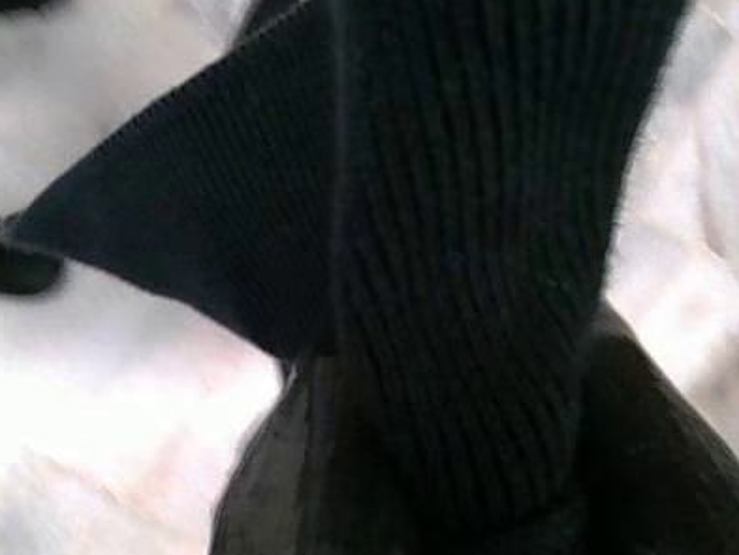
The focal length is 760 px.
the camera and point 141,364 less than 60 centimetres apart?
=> nope
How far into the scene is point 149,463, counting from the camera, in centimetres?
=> About 79.7 centimetres.
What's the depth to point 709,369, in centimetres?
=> 99.8 centimetres.
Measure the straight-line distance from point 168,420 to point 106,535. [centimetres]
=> About 13.8 centimetres, straight-line.
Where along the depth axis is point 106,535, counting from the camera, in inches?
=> Somewhere near 30.9 inches.
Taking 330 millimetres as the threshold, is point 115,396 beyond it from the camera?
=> yep
